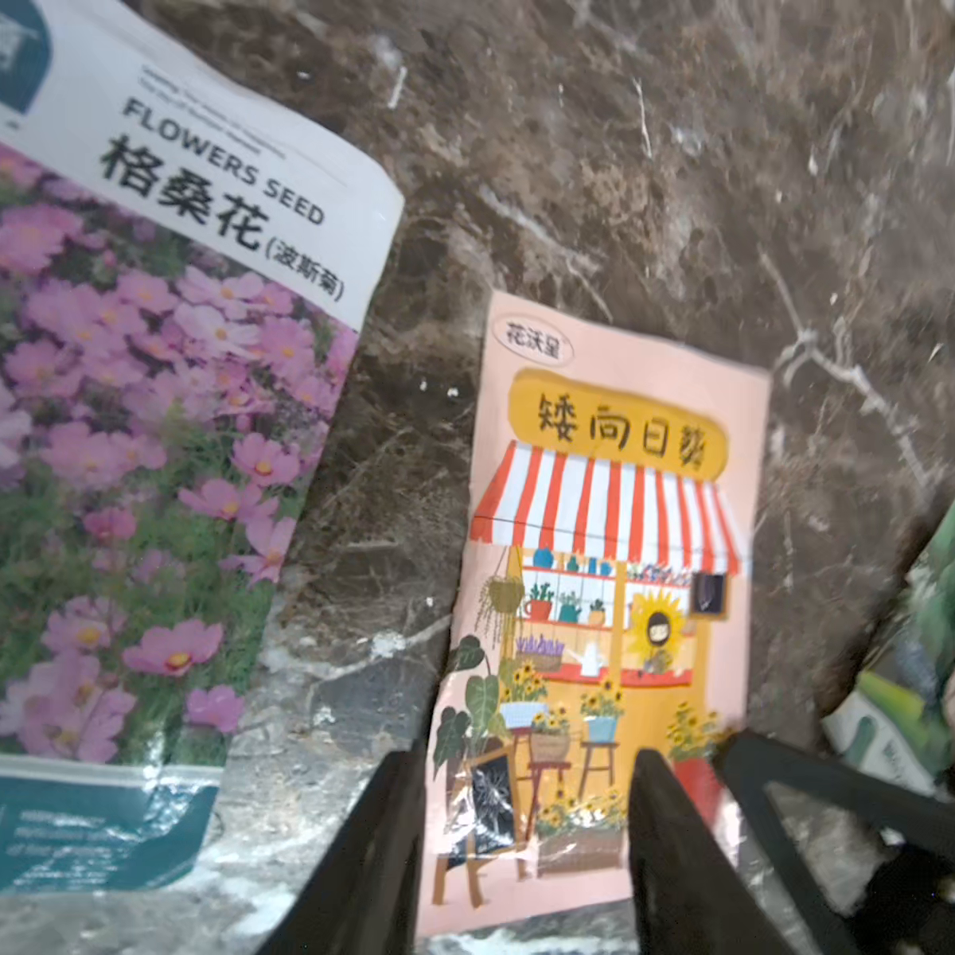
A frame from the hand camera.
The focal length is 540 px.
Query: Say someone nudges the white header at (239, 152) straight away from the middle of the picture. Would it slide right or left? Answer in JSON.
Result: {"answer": "left"}
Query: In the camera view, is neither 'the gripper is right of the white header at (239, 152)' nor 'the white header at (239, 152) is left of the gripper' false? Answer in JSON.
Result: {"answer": "yes"}
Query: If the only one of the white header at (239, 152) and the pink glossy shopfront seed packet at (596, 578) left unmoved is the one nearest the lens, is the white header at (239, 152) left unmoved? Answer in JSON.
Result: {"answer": "yes"}
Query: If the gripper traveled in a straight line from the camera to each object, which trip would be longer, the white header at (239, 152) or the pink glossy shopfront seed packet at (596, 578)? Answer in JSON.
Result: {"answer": "the pink glossy shopfront seed packet"}
